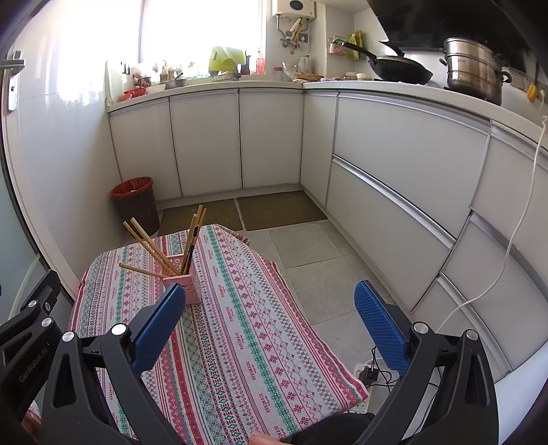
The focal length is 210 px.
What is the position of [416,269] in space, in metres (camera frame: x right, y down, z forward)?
(0.480, 0.140, 0.564)

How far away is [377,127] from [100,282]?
106.4 cm

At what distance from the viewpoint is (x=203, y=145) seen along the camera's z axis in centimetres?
114.7

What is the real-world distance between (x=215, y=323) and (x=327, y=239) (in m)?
0.802

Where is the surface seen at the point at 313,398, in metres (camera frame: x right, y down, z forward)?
(0.076, 0.307, 0.278)

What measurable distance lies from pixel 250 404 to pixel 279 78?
6.351 feet

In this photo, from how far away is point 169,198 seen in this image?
1.271m

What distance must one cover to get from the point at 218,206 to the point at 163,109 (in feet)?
2.346

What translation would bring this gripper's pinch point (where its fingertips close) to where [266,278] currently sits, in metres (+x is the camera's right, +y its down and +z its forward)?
(-0.013, 0.096, 0.398)

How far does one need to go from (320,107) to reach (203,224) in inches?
36.62

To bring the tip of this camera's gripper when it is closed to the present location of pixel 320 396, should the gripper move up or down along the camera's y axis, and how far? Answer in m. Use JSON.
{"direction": "down", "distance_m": 0.268}

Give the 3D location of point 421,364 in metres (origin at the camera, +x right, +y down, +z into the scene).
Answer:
(0.050, 0.046, 0.045)

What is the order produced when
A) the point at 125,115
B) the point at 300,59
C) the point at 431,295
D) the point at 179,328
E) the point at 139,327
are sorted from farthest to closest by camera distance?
1. the point at 300,59
2. the point at 125,115
3. the point at 431,295
4. the point at 179,328
5. the point at 139,327

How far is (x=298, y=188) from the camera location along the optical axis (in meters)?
1.510

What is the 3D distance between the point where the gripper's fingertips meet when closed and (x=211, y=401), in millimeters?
328

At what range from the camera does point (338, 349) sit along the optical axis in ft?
1.948

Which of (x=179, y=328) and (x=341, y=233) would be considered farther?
(x=341, y=233)

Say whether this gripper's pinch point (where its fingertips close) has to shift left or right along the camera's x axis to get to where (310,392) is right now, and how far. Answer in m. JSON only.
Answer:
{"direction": "right", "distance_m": 0.070}

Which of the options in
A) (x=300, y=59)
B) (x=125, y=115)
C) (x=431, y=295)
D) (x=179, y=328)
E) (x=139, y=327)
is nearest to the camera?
(x=139, y=327)

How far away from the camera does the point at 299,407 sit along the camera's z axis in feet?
0.873

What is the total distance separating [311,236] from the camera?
43.61 inches

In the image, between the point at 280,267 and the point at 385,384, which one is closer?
the point at 385,384

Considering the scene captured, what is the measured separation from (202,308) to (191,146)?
39.38 inches

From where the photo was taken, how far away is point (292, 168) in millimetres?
1393

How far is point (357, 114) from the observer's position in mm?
723

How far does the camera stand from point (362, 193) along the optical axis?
0.812 metres

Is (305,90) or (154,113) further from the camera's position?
(305,90)
